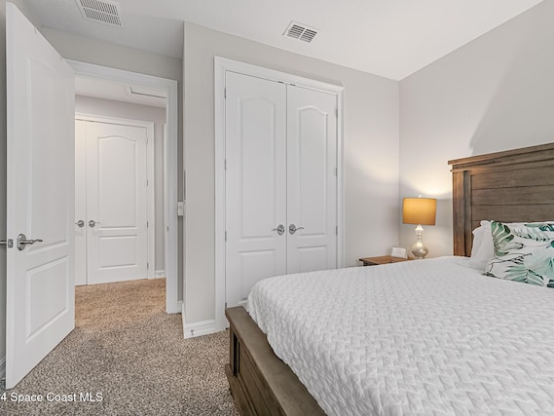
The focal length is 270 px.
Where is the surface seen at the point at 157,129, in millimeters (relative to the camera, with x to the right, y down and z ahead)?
(-1852, -1221, 4299)

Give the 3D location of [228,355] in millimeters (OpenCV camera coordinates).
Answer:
(-360, 1097, 2052)

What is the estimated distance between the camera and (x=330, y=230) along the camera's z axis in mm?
2992

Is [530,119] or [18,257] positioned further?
[530,119]

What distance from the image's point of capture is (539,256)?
1.51m

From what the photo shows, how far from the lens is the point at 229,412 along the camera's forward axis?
1457mm

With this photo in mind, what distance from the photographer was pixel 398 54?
2821 mm

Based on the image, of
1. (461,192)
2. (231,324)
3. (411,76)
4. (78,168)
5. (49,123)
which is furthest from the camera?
(78,168)

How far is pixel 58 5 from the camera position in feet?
7.15

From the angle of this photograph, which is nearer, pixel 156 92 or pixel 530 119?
pixel 530 119

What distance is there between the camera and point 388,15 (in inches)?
89.2

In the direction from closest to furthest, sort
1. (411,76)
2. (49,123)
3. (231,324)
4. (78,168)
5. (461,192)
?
(231,324), (49,123), (461,192), (411,76), (78,168)

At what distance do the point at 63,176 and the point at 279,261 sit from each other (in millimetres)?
1981

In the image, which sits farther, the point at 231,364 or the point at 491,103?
the point at 491,103

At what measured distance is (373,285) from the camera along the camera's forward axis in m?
1.47

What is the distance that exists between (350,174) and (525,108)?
1.55m

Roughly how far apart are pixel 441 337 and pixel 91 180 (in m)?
4.47

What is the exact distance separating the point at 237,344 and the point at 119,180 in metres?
3.49

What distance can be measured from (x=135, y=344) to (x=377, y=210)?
275cm

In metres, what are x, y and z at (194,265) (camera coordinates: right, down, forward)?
(-0.71, 0.49, 2.37)

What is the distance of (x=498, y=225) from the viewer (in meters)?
1.80

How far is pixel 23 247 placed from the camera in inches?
68.9

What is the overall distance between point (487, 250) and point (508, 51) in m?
1.71
